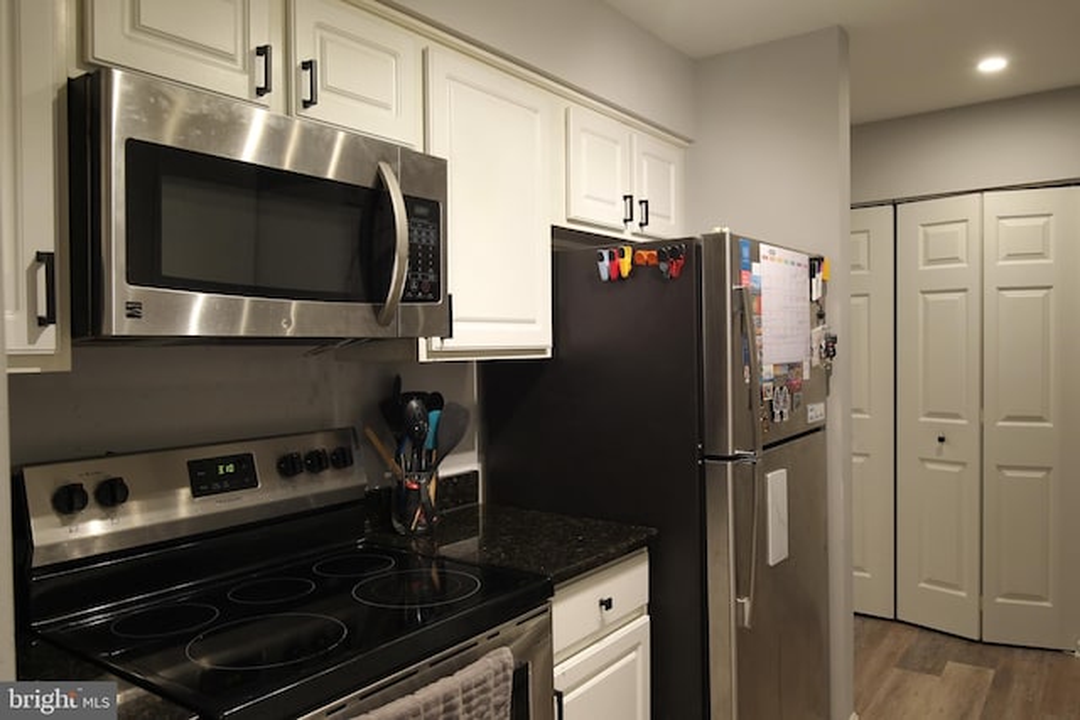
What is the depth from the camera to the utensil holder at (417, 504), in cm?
200.4
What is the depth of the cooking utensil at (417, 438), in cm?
199.8
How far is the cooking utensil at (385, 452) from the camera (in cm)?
205.1
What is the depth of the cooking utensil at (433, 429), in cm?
204.3
